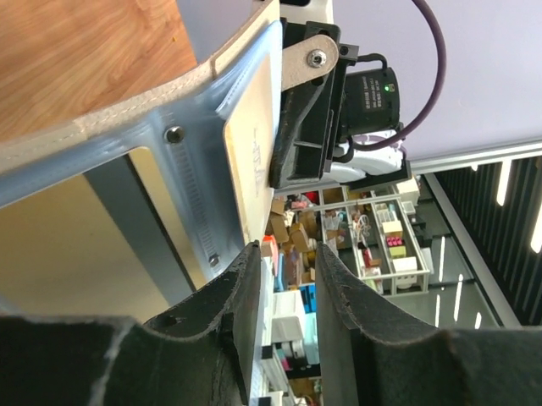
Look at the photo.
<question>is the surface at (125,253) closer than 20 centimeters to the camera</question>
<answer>yep</answer>
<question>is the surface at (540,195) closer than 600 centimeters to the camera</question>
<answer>yep</answer>
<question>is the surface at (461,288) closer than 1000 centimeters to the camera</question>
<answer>yep</answer>
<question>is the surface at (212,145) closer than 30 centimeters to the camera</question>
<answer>yep</answer>
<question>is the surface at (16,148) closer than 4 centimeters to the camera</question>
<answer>nope</answer>
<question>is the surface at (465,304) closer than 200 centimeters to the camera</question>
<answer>nope</answer>
